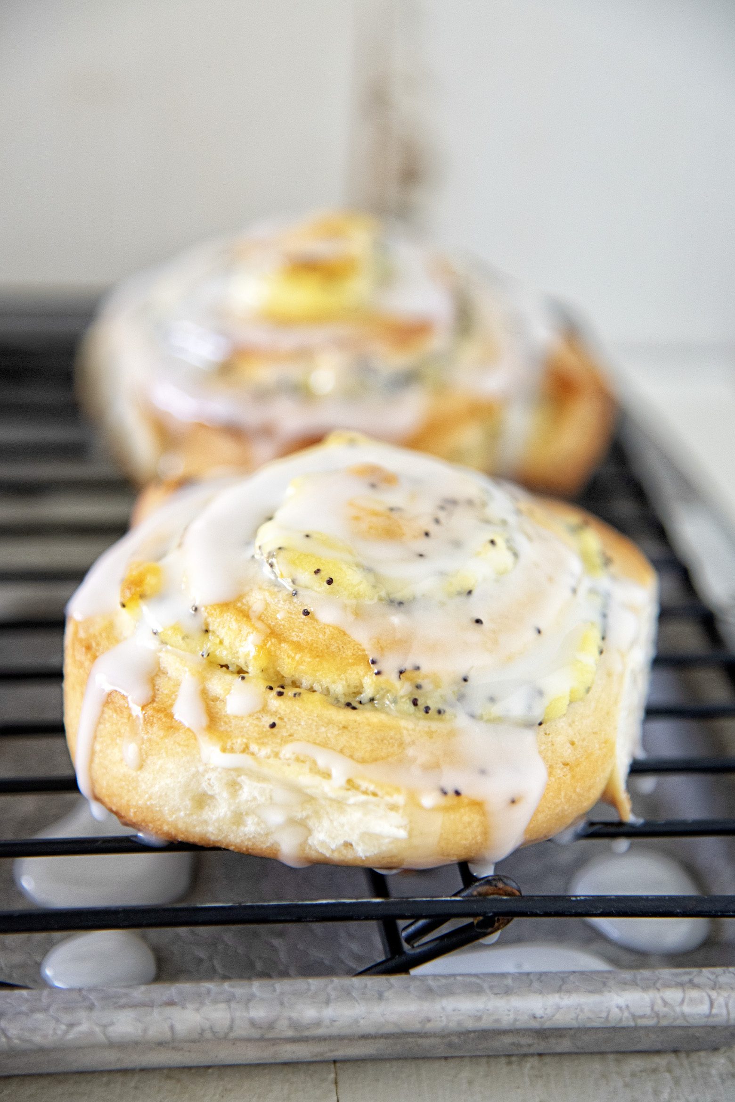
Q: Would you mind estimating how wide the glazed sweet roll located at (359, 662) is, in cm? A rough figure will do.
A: 8 centimeters.
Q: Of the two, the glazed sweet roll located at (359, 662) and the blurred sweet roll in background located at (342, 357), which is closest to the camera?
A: The glazed sweet roll.
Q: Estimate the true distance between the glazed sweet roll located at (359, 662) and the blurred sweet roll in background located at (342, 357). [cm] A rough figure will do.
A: 10 centimeters.
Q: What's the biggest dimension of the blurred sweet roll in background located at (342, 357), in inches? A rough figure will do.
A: 4 inches.
